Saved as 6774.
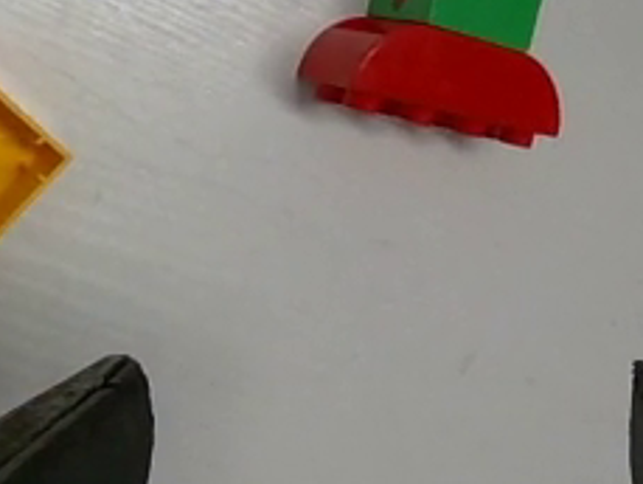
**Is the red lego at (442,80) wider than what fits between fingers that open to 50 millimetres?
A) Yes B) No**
B

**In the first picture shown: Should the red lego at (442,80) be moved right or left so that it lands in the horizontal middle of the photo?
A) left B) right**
A

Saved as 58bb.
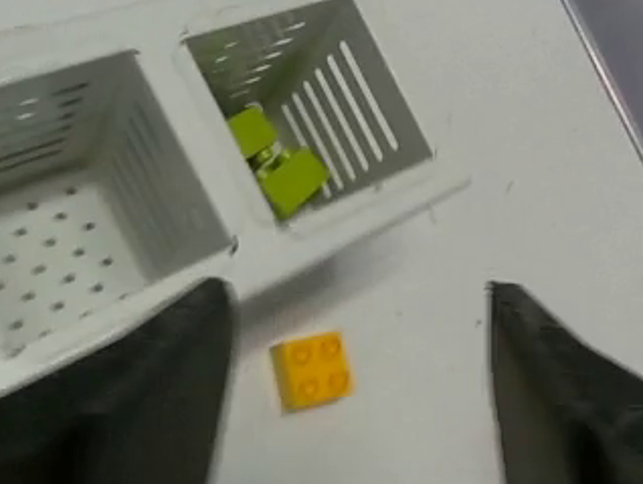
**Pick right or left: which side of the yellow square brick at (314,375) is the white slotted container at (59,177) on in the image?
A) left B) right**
A

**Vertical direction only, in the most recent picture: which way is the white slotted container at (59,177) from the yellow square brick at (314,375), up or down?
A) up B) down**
A

